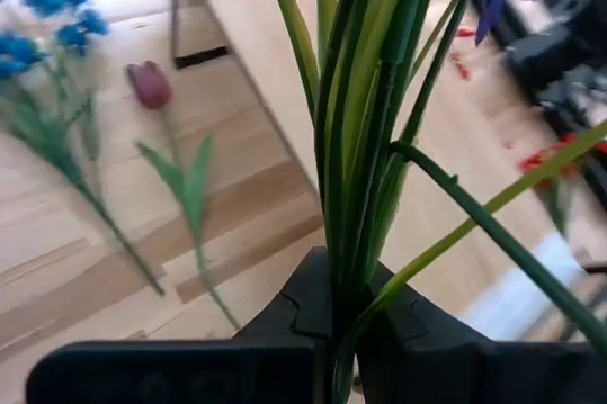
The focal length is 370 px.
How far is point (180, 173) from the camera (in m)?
0.377
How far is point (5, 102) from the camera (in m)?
0.338
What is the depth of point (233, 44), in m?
0.277
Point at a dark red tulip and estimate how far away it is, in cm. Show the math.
Position in the image: (145, 77)
Edges: (134, 90), (165, 76)
Apparent span = sqrt((165 - 134)^2 + (90 - 76)^2) = 34 px
Physical span ≈ 3.4 cm
Distance from the camera = focal length * physical span / apparent span = 370 * 3.4 / 34 = 37.0 cm
